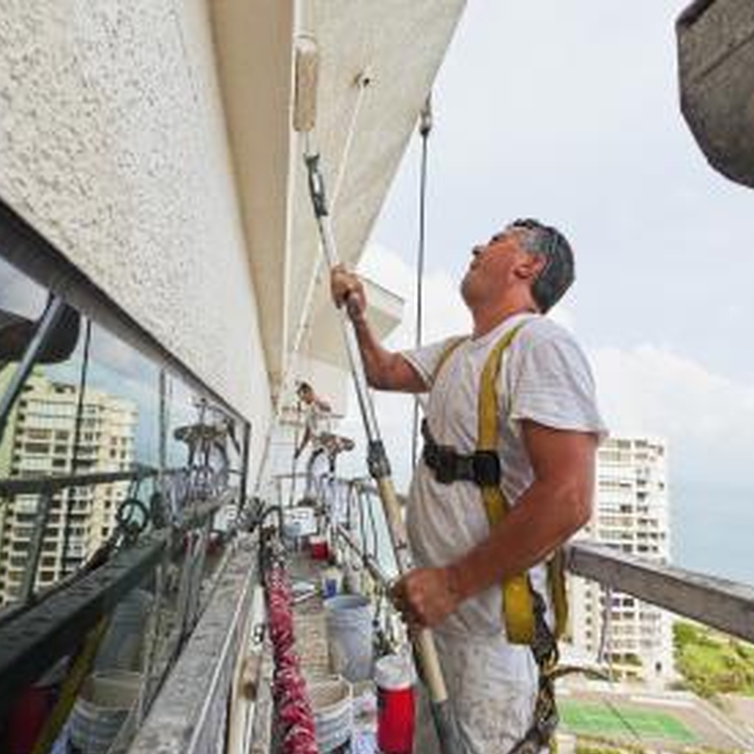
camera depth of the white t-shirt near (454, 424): 1.5 m
